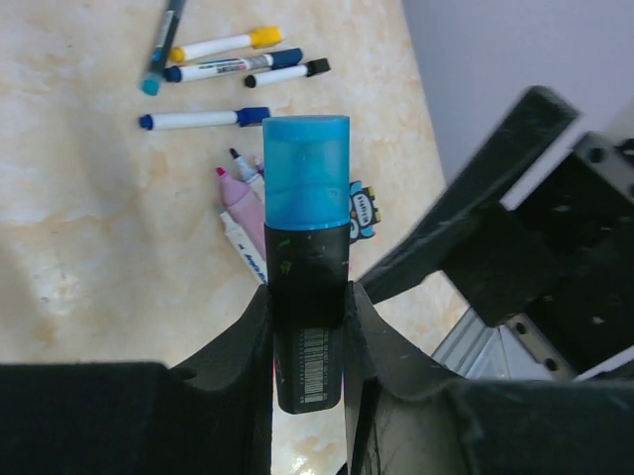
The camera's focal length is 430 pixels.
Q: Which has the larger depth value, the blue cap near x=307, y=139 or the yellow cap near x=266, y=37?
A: yellow cap
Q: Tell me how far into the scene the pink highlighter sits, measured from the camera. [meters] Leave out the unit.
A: 0.30
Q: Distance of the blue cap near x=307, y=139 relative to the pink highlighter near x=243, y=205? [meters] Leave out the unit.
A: 0.18
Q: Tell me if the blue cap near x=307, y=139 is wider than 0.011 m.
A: yep
